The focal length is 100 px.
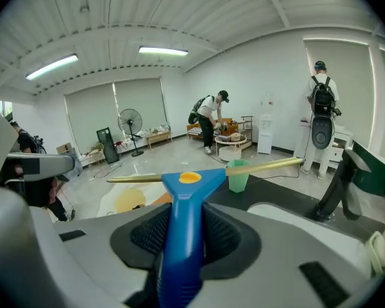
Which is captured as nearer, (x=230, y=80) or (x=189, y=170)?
(x=189, y=170)

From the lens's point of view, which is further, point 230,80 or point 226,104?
point 226,104

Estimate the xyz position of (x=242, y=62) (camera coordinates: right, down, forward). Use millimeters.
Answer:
(1389, -2452, 2103)

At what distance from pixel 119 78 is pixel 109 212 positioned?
4.099 meters

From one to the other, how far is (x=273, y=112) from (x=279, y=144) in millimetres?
847

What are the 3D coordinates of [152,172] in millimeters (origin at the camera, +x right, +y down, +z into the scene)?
(-851, 391, 2102)

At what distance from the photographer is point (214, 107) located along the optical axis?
6.830 feet

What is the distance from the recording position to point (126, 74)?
2.710 m

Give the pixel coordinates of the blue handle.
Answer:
(183,235)

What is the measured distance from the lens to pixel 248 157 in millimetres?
2159

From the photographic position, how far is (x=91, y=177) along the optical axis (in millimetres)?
2073

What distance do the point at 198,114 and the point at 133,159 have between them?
2.240 metres

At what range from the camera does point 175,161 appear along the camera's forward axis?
2.433 m

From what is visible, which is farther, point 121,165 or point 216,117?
point 216,117

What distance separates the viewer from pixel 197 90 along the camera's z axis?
374.4 centimetres

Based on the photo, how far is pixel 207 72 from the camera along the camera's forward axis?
3056 mm

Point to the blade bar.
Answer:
(266, 166)

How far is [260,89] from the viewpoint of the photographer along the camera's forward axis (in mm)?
2117

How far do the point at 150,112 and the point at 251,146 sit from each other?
3.774m
